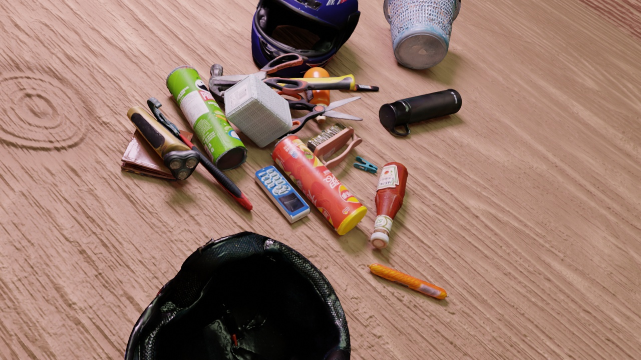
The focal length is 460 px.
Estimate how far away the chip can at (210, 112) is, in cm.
90.9
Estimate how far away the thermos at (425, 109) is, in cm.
117.6
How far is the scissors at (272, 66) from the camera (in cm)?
99.9
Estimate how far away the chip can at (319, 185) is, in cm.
89.4
